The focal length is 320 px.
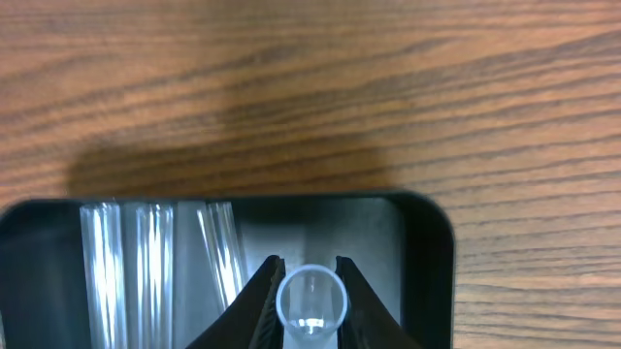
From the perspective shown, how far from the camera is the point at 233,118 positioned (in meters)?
0.166

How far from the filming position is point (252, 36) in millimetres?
162

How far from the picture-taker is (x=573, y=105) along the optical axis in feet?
0.524

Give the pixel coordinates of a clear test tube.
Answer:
[312,302]

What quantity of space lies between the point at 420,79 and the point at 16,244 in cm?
20.1

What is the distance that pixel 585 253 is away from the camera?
0.545 ft

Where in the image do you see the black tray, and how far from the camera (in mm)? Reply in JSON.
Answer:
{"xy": [428, 241], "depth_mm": 148}

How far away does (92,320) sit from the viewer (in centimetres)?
17.1

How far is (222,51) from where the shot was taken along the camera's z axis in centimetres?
16.3

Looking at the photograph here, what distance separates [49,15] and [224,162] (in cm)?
11.9

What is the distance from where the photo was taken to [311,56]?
0.531ft

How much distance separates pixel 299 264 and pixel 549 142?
0.144 metres

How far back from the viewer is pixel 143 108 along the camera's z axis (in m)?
0.167

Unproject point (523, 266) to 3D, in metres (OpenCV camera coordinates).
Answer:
(0.114, 0.047, 0.168)

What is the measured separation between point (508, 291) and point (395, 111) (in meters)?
0.115

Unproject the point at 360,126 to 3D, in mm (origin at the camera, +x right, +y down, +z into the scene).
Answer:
(26, -27, 164)
